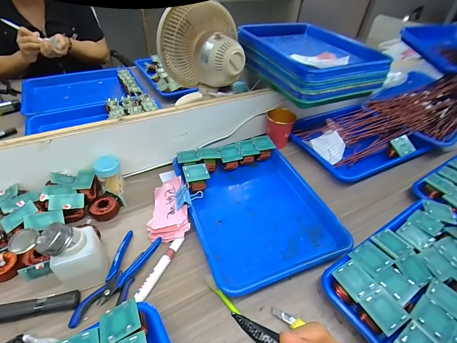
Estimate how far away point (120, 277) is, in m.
0.368
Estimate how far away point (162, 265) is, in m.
0.389
